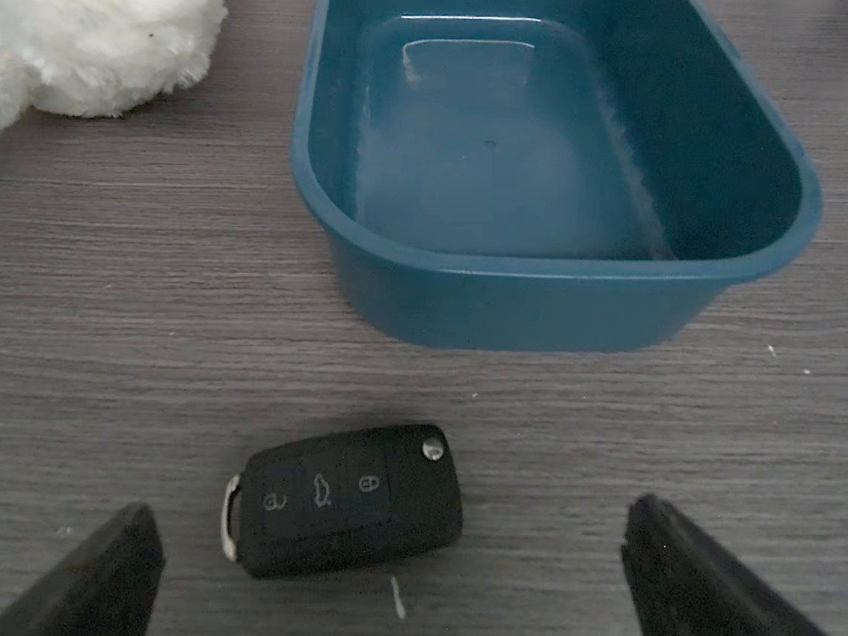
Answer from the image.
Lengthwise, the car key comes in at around 7.2 cm.
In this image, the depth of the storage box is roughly 15.1 cm.
